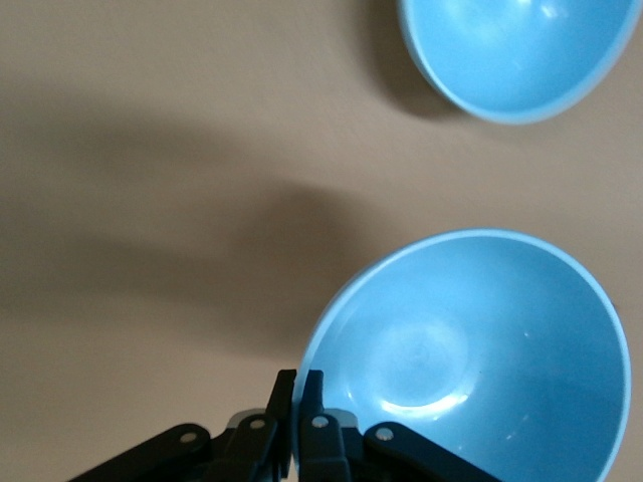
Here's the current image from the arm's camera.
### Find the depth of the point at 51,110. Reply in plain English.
About 22.6 cm from the camera.

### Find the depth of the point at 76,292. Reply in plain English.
About 26.5 cm from the camera.

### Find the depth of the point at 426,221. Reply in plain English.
About 29.2 cm from the camera.

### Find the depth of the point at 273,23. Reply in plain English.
About 23.1 cm from the camera.

